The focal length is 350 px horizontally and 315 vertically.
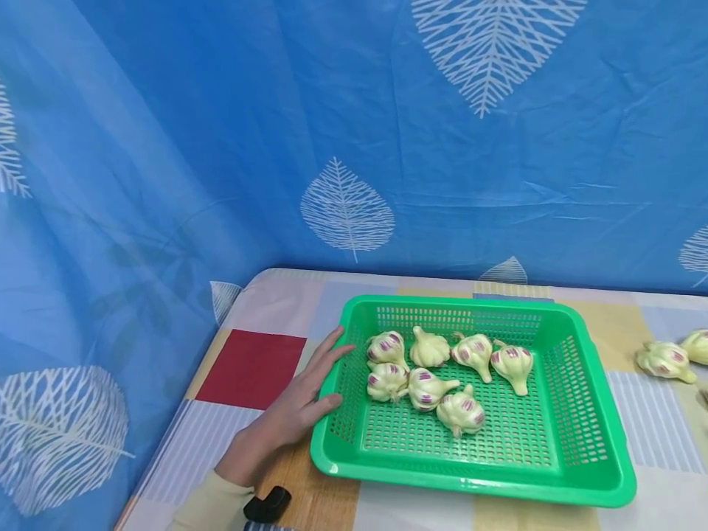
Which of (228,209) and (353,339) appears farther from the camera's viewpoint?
(228,209)

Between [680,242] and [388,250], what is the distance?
481 mm

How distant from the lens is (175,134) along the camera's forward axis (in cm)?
50.4

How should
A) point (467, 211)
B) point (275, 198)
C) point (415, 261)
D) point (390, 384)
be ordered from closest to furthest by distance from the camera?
point (390, 384), point (467, 211), point (275, 198), point (415, 261)

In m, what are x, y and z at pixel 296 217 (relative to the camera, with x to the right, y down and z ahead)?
(-0.105, -0.098, 0.645)

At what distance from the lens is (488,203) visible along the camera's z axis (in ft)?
1.734

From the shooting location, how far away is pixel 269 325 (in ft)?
2.131

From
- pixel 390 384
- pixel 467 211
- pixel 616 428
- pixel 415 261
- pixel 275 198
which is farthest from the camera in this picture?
pixel 415 261

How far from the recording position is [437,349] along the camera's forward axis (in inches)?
20.34

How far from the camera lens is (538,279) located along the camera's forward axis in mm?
660

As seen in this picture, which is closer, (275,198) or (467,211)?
(467,211)

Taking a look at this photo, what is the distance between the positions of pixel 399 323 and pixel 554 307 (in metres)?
0.238

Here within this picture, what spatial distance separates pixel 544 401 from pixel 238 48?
64.4 centimetres

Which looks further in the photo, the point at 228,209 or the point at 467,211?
the point at 228,209

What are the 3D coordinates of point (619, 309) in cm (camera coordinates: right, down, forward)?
(48.0, 8.8, 58.9)

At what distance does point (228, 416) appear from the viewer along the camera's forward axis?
545 mm

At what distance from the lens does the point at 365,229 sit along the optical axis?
624 mm

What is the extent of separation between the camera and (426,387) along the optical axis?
47.3 cm

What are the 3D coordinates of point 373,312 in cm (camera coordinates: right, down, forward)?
(3.2, 8.3, 55.4)

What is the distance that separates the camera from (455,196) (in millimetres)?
525

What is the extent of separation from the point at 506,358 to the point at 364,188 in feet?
1.171

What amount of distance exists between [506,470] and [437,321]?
0.777ft

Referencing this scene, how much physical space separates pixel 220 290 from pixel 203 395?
0.675 ft
